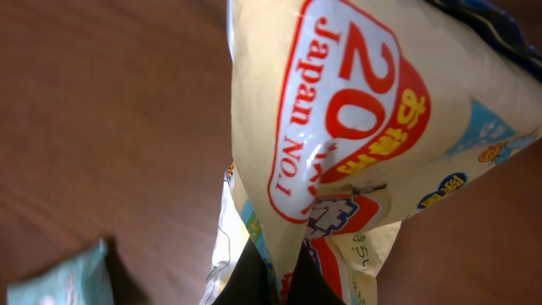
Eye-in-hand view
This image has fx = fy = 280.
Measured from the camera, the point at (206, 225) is 23 cm away.
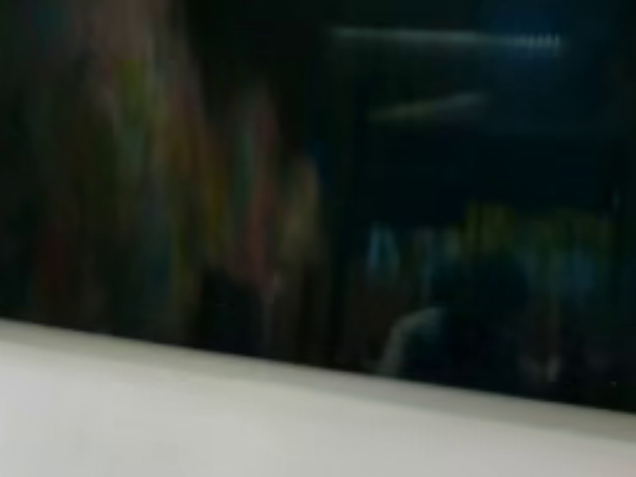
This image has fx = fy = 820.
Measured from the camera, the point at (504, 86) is 72 cm away.
